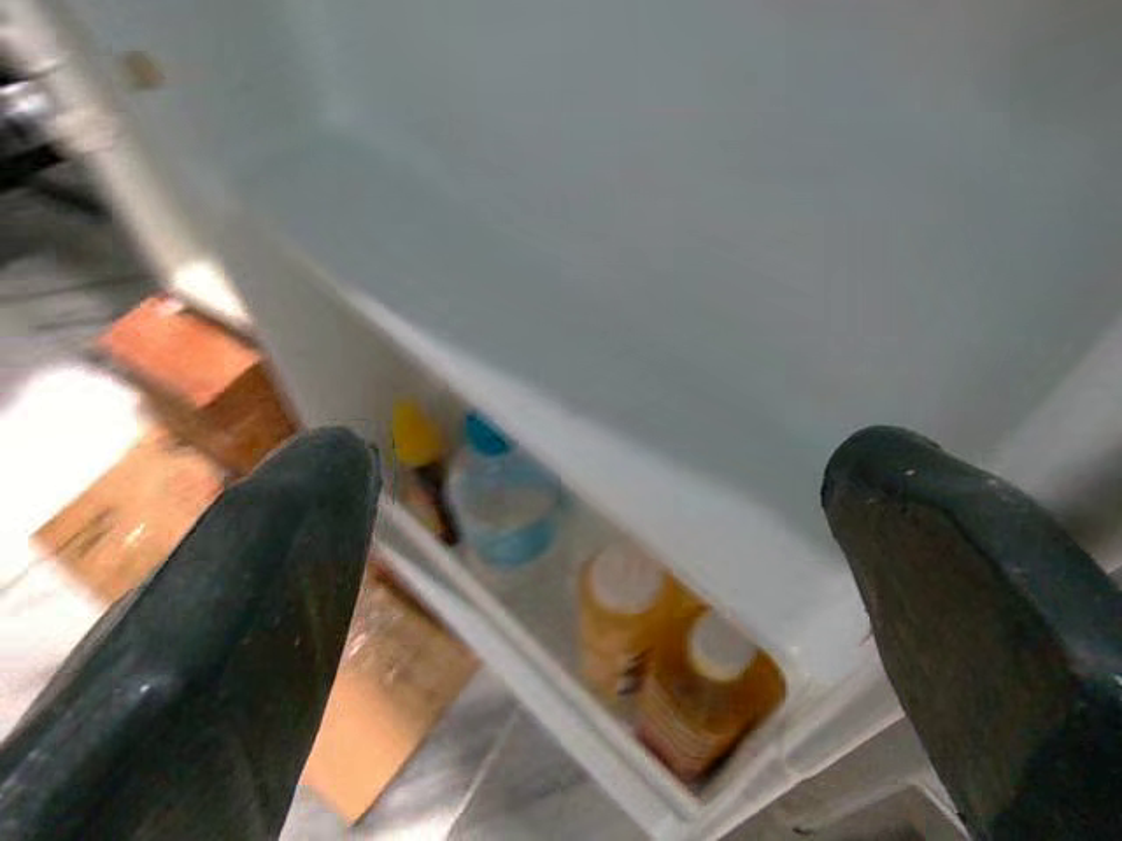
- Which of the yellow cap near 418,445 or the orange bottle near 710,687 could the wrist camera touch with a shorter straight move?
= the orange bottle
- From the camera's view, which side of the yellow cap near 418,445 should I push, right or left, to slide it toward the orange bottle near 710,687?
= left
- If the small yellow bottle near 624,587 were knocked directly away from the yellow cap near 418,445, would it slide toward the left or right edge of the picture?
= right
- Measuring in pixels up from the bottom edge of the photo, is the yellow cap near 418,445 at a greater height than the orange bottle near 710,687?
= yes
